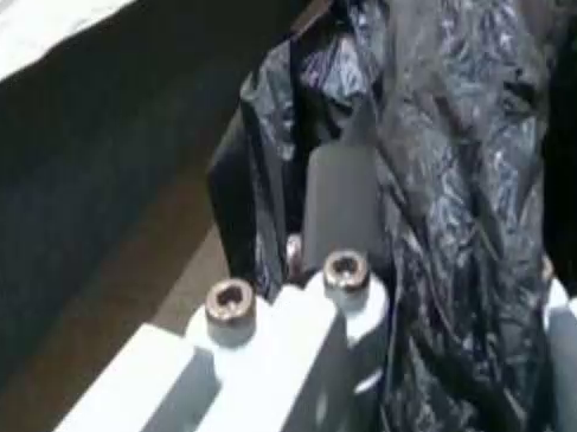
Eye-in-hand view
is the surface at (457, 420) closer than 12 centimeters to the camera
Yep
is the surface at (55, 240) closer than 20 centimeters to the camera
Nope
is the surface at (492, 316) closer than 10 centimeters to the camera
Yep
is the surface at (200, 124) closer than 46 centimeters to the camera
Nope
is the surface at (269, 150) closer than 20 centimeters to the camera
Yep
